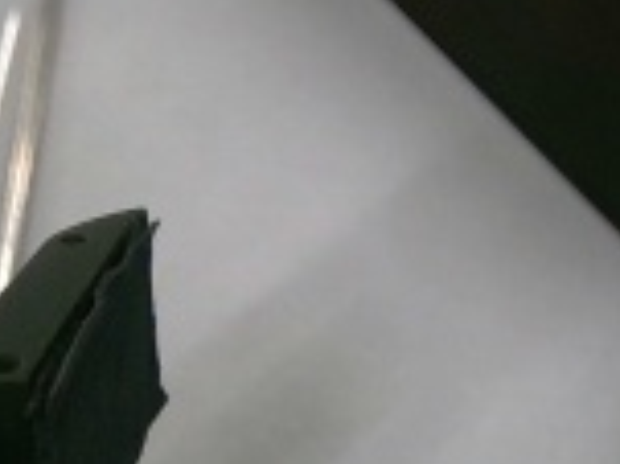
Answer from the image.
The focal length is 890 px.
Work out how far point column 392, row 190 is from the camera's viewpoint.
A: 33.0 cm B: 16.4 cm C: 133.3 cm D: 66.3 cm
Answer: B: 16.4 cm
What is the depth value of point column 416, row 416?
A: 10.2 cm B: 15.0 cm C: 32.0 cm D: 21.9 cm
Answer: B: 15.0 cm
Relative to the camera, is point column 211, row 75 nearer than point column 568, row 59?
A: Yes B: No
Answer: B: No
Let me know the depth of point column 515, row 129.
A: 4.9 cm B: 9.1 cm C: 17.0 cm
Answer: C: 17.0 cm
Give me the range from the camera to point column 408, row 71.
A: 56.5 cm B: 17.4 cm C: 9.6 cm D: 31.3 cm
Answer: B: 17.4 cm
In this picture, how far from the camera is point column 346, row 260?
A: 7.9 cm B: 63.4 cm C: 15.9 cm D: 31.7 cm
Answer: C: 15.9 cm
